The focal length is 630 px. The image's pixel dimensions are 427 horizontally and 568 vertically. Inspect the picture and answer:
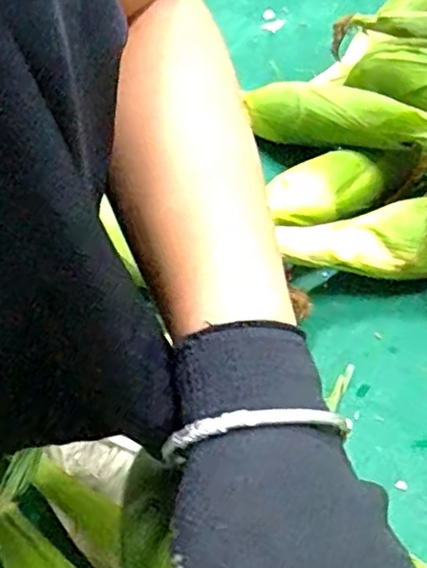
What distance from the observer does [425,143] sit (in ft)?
1.757

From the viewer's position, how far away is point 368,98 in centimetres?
59.0

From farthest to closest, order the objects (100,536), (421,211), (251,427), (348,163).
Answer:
1. (348,163)
2. (421,211)
3. (100,536)
4. (251,427)

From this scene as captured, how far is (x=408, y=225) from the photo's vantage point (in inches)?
21.09

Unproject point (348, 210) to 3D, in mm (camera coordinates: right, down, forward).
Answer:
(126, -69, 582)

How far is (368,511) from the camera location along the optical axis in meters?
0.198

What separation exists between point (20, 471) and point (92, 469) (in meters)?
0.058

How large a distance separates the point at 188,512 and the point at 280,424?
37 millimetres

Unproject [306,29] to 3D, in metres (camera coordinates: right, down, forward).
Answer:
(0.128, -0.352, 0.844)

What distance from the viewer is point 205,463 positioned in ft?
0.644

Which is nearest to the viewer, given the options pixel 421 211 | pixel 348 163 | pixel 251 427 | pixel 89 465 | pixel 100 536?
pixel 251 427

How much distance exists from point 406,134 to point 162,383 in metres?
0.368

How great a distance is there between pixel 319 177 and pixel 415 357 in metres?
0.186

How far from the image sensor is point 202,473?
0.195 meters

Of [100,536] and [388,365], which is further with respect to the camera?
[388,365]

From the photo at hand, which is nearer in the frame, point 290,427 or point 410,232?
point 290,427

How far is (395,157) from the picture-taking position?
22.71 inches

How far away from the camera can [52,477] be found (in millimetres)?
392

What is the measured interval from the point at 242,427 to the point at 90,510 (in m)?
0.227

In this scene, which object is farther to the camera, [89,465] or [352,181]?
[352,181]

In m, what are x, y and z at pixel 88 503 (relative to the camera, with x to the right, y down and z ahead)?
(-0.074, 0.129, 0.389)

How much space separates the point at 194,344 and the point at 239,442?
0.124ft

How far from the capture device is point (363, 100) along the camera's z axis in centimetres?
59.1
